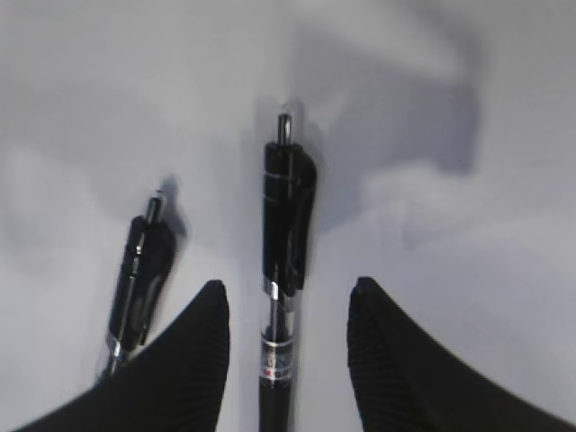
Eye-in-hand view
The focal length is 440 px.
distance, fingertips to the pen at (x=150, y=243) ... 0.051 m
